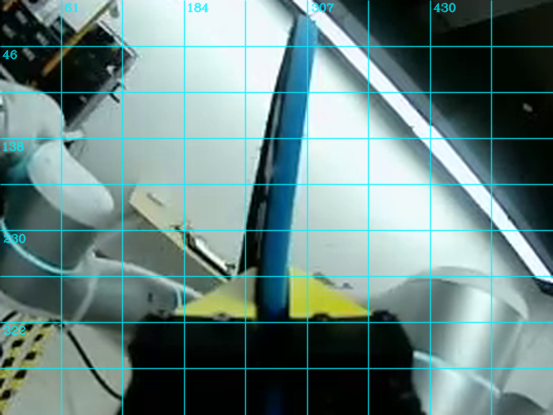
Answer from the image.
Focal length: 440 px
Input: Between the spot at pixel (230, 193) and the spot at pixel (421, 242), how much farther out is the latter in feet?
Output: 1.7 feet, approximately.
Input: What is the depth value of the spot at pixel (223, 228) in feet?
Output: Maybe 10.5 feet.
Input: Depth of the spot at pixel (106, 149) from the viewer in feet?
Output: Somewhere near 9.4 feet.
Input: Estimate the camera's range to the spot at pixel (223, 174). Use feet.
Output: Roughly 10.2 feet.
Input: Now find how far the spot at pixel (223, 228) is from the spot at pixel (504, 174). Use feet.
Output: That's roughly 7.9 feet.
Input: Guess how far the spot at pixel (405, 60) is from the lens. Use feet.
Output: Around 9.9 feet.
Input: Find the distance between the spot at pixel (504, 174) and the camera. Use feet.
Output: Looks like 11.3 feet.
